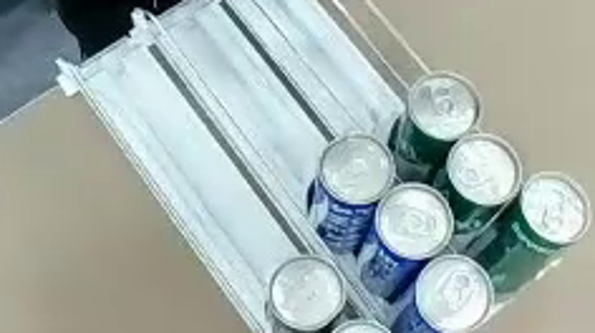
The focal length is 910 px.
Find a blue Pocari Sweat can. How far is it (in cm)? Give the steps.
Position in the image: (354, 180)
Edges: (319, 176), (375, 206)
Size in the image = sqrt((375 - 319)^2 + (206 - 176)^2) = 64 px
Actual size ≈ 4.2 cm
Depth = focal length * actual size / size in the image = 910 * 4.2 / 64 = 59.7 cm
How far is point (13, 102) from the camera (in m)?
1.804
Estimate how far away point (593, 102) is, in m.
0.743
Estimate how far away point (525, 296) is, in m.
0.690
